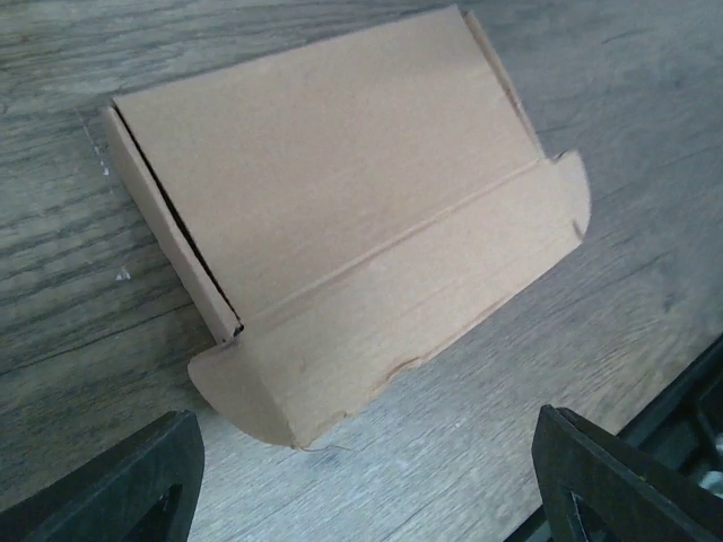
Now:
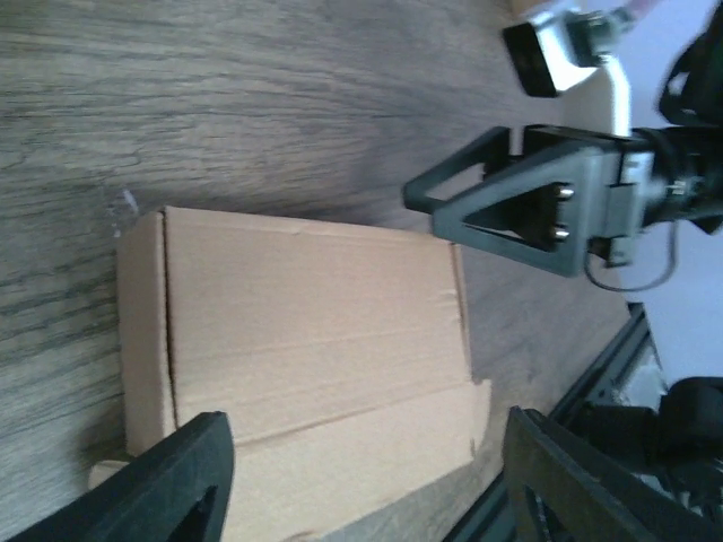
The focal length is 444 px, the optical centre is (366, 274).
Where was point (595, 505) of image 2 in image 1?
on the gripper
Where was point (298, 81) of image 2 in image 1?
out of view
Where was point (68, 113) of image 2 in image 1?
[46, 60]
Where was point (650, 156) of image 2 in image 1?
out of view
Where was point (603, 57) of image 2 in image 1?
out of view
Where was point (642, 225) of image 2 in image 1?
out of view
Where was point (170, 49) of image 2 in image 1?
out of view
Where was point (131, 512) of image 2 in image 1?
on the gripper
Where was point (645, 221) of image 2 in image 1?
out of view
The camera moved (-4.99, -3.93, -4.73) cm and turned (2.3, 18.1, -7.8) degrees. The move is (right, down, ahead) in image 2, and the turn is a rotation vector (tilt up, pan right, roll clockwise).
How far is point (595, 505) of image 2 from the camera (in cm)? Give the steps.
Match in image 1: it moves with the camera, so can't triangulate
Depth by eye ≈ 5.9 cm
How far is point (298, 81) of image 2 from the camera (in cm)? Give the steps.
Match in image 1: out of view, so can't triangulate
Depth by eye ≈ 28.8 cm
